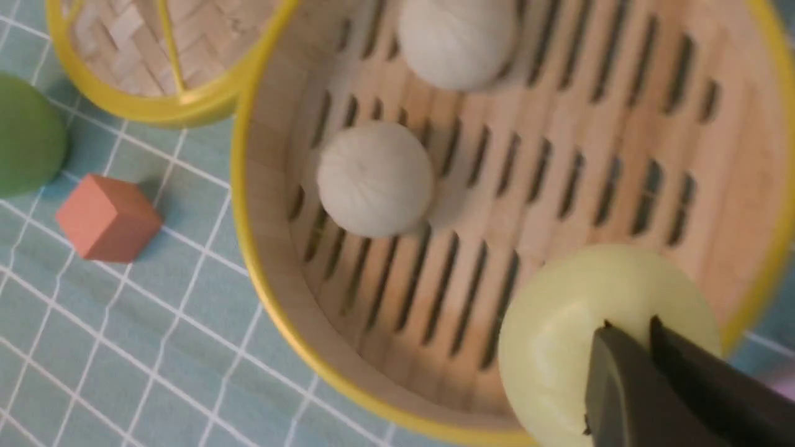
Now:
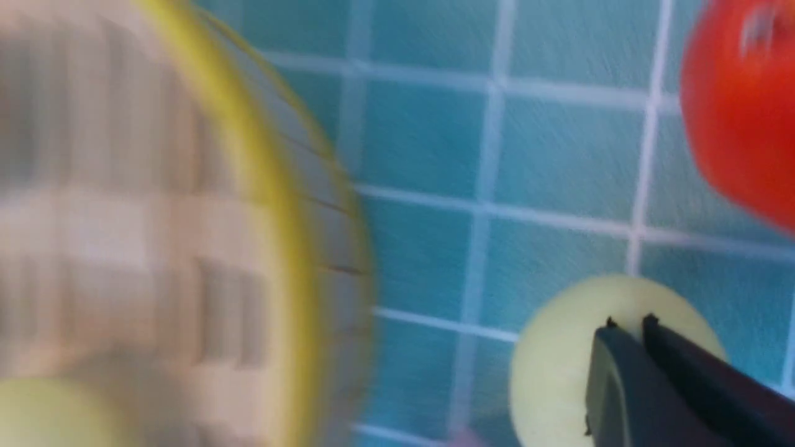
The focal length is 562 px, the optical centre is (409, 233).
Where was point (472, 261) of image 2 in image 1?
out of view
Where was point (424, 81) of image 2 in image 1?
out of view
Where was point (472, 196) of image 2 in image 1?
out of view
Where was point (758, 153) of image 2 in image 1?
out of view
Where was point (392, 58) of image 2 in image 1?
out of view
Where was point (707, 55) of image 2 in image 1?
out of view
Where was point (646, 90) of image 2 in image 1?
out of view
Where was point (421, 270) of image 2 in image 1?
out of view
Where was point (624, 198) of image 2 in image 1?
out of view
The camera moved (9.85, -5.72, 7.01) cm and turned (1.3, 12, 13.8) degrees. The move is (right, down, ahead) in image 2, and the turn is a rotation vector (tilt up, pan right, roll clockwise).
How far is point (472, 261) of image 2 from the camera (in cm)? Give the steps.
Match in image 1: out of view, so can't triangulate
Estimated depth ≈ 19.5 cm
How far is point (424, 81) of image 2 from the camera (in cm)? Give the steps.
Match in image 1: out of view, so can't triangulate
Estimated depth ≈ 19.8 cm
